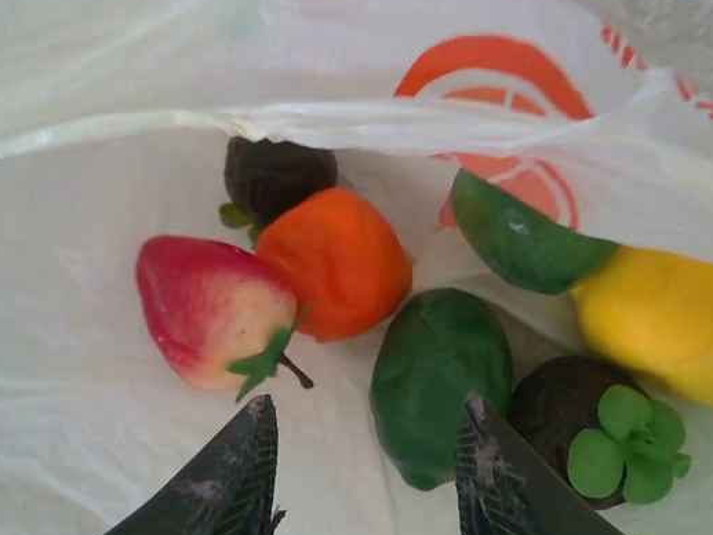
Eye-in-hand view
the dark green fruit at [430, 357] camera depth ... 9.0 in.
d(the fake fruits at [341, 287], the dark green fruit at [430, 357]) ... 2.0 in.
sensor-to-orange-red fruit at [327, 253] distance ... 9.7 in.
farther from lens, the strawberry at [211, 308] or the dark round fruit at [277, 178] ... The dark round fruit.
which nearer the yellow fruit at [693, 323] or the fake fruits at [341, 287] ... The yellow fruit.
depth to the spot at pixel [36, 463] ... 13.2 in.
Euclidean distance the dark round fruit at [277, 178] to the yellow fruit at [693, 323] ... 7.6 in.
